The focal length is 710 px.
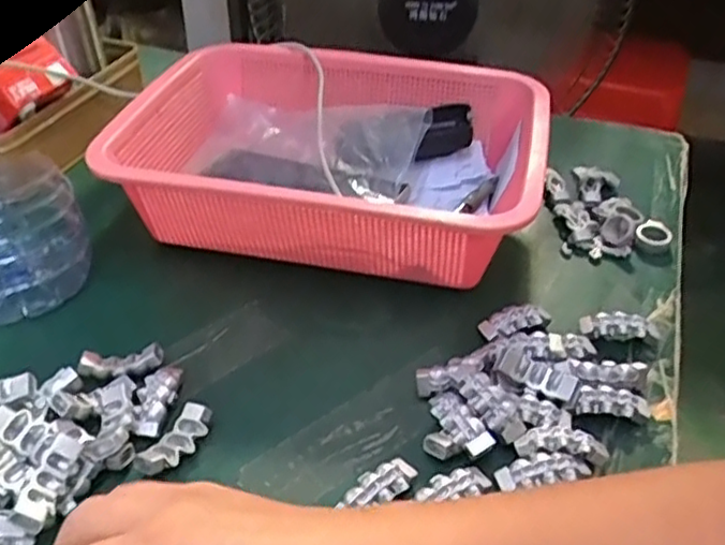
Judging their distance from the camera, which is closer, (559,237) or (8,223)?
(8,223)

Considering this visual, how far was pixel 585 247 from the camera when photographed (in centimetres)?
52.2

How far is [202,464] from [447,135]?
32.3 cm

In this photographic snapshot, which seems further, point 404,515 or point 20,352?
point 20,352

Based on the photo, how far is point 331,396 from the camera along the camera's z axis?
0.42 m

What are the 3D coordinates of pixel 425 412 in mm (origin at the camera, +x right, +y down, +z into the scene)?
(36, 79, 403)

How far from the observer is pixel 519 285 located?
1.628 feet

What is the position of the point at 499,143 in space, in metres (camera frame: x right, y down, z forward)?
(0.111, -0.105, 0.579)

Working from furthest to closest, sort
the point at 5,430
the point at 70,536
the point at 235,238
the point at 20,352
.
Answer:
the point at 235,238
the point at 20,352
the point at 5,430
the point at 70,536

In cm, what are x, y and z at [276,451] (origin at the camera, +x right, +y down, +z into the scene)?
(-4.7, 9.7, 38.8)

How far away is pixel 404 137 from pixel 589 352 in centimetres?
20.8

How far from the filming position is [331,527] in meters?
0.26

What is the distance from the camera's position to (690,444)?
53.93 inches

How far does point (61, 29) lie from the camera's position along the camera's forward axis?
612 mm

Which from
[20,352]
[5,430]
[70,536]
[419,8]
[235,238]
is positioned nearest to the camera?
[70,536]

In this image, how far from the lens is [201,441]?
387 mm

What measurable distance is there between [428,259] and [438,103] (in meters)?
0.18

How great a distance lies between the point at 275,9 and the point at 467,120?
11.26 inches

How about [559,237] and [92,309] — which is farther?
[559,237]

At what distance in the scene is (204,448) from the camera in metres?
0.39

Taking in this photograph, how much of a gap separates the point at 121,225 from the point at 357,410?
0.842 ft

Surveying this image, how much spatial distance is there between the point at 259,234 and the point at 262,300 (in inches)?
1.82

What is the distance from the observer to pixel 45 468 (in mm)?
344
